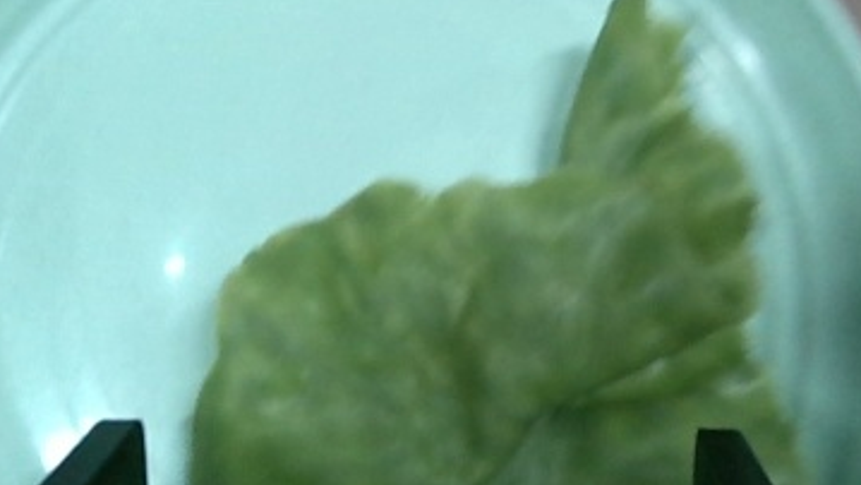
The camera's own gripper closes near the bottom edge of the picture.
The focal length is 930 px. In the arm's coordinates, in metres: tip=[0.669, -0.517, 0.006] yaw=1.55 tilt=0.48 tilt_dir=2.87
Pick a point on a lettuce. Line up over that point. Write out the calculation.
Lettuce: at (459, 392)
Where the gripper would land: (421, 472)
Gap right in the picture ≈ 0.006 m
Gap up in the picture ≈ 0.013 m
Picture right, in the arm's axes = (cos(yaw), sin(yaw)) = (cos(1.55), sin(1.55)) = (0.021, 1.000)
Picture up, in the arm's axes = (-sin(yaw), cos(yaw)) = (-1.000, 0.021)
Move = gap right × picture right + gap up × picture up = 0.006 × (0.021, 1.000) + 0.013 × (-1.000, 0.021) = (-0.013, 0.006) m
New position = tip + move = (0.669, -0.517) + (-0.013, 0.006) = (0.656, -0.511) m
Distance to move = √((-0.013)² + 0.006²) = 0.014 m
Lined up before the move (within 0.02 m)? 0.014 < 0.02, so yes
